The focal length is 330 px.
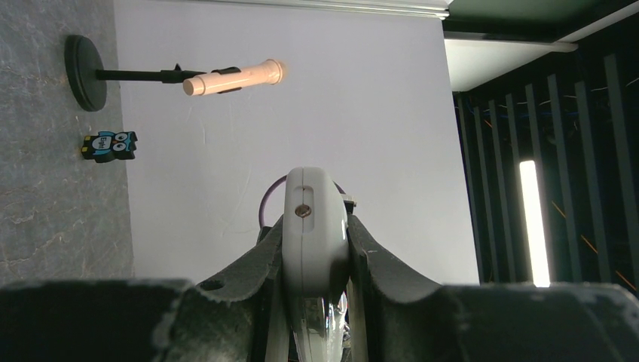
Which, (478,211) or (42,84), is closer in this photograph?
(42,84)

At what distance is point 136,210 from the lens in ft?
2.436

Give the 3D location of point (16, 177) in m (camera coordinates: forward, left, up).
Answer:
(0.330, 0.316, 0.004)

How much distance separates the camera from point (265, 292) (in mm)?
72

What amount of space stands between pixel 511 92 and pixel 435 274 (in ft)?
5.623

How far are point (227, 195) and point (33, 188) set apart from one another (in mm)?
470

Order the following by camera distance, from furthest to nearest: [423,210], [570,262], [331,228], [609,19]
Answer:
[570,262], [609,19], [423,210], [331,228]

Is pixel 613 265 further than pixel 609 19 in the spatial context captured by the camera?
Yes

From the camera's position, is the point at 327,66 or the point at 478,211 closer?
the point at 327,66

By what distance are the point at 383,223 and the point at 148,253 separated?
0.607 m

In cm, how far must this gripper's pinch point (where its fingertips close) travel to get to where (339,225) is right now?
4.2

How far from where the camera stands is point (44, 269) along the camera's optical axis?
1.193 ft

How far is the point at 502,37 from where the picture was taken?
1715 millimetres

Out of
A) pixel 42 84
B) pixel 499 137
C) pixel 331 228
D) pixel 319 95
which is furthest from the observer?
pixel 499 137

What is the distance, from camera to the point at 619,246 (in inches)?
65.54

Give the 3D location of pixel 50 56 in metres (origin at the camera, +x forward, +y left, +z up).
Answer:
(0.423, 0.360, 0.164)

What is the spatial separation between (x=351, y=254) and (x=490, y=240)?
8.764ft

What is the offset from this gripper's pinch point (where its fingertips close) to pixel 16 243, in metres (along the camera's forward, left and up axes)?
(0.172, 0.304, -0.042)

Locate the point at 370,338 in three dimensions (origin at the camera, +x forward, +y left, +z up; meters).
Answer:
(0.069, -0.010, -0.034)

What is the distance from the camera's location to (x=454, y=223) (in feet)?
3.271

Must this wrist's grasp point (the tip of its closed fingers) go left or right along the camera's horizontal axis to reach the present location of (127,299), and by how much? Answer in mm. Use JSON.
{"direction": "left", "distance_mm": 18}

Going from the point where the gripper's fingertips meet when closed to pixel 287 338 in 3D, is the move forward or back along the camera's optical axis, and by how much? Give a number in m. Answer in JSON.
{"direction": "back", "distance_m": 0.037}

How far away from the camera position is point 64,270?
1.321ft

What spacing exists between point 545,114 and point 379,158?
1592 millimetres

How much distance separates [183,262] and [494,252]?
231.4 cm

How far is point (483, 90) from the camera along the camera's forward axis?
234.4 centimetres

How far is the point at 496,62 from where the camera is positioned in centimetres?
197.0
